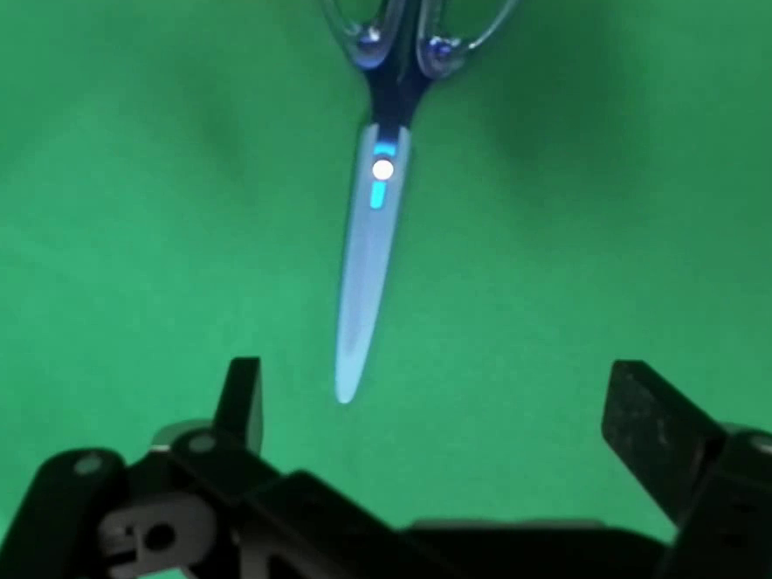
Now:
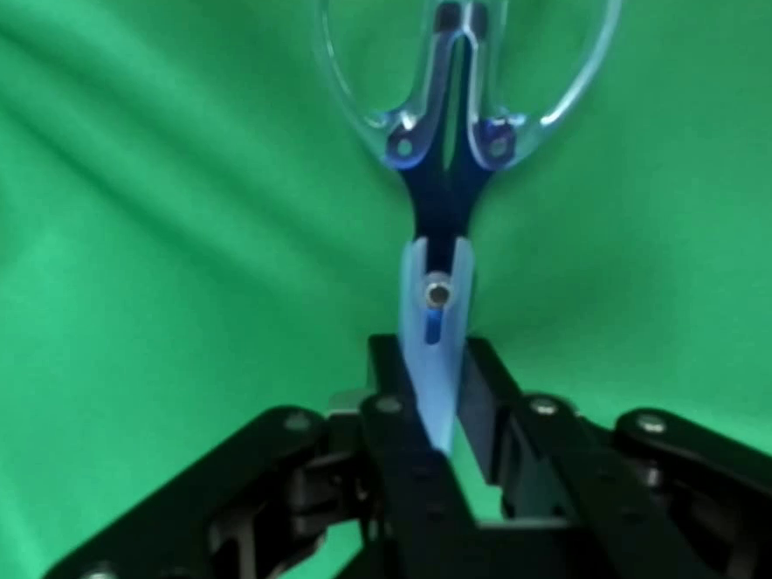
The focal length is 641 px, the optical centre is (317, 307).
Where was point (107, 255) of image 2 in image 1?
[33, 241]
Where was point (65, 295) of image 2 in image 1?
out of view
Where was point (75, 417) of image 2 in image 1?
[17, 398]
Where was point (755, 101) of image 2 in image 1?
[744, 83]
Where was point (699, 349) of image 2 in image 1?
[656, 334]
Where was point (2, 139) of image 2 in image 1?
out of view
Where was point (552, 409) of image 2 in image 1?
on the gripper
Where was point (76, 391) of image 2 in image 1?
[15, 374]
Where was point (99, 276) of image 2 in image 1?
[26, 262]
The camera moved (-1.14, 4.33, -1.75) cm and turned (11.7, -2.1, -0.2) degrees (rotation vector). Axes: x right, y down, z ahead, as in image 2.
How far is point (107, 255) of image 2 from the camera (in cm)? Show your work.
Match in image 1: (33, 241)
Lens distortion: small
With the camera's turn undone = (33, 241) rotated by (-11.7, 2.1, 0.2) degrees = (61, 371)
Disparity in y = 371 - 255 = 116 px
Pixels from centre = 371 - 307 = 64 px
Depth = (focal length * move down - pixels from centre * move ahead) / disparity = (641 * 4.33 - 64 * (-1.75)) / 116 = (2775.53 - (-112)) / 116 = 2887.53 / 116 = 24.9 cm
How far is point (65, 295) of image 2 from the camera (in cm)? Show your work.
Match in image 1: out of view, so can't triangulate
Depth ≈ 25.6 cm
